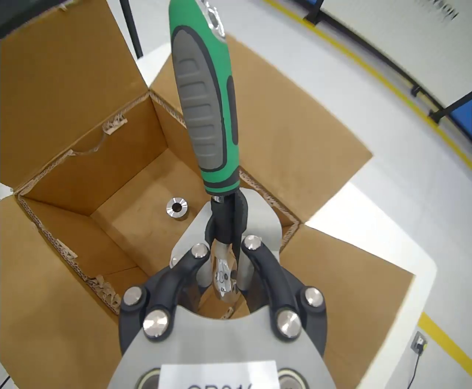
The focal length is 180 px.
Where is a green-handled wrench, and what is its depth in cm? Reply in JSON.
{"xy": [200, 54], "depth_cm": 6.2}
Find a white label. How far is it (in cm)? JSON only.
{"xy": [245, 374], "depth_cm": 4.8}
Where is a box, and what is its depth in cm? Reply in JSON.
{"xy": [97, 153], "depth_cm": 27.0}
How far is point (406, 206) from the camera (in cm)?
122.6
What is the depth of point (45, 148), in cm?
21.0
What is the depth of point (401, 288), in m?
0.164
